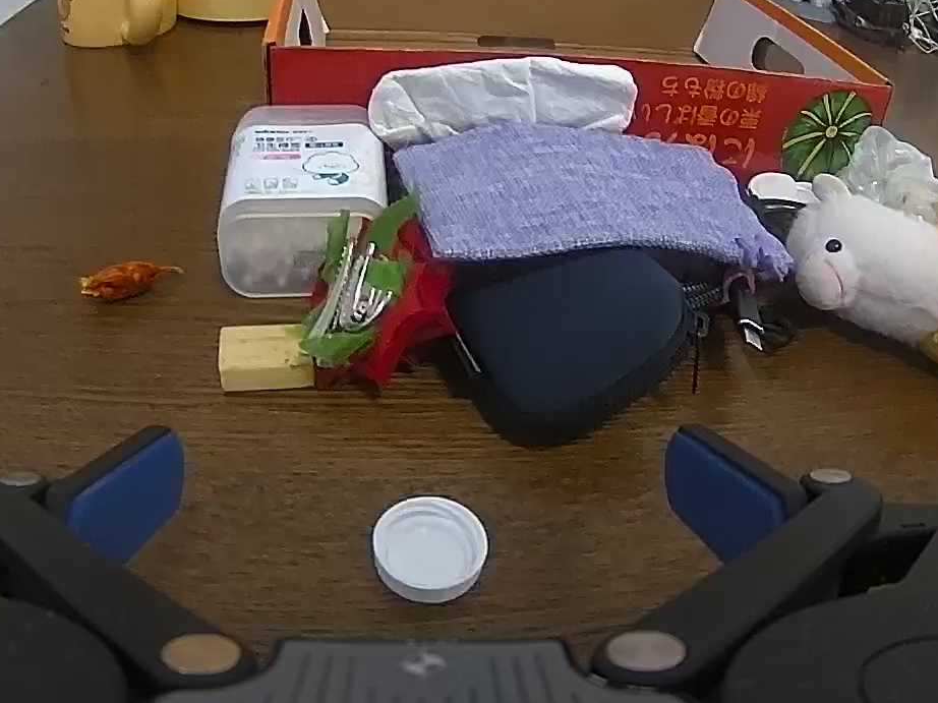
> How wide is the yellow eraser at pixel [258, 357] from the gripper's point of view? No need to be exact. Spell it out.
twenty-nine millimetres
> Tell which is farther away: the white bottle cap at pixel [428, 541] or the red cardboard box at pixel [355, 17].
the red cardboard box
